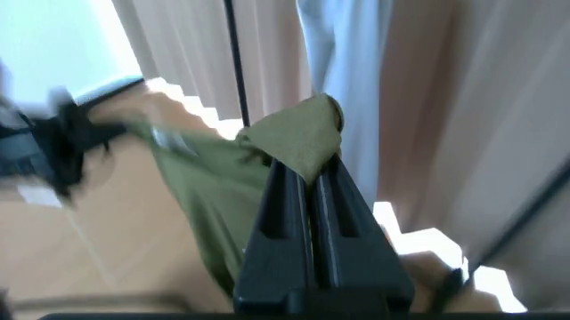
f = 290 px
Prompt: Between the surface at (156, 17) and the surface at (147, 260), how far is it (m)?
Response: 0.903 m.

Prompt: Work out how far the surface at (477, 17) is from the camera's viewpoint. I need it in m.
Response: 0.545 m.

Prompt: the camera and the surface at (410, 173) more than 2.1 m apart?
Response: No.

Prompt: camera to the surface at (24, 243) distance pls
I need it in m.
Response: 1.122 m.

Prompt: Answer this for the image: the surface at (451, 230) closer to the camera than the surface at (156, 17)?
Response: Yes.

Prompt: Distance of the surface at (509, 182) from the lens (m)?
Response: 0.704 m.

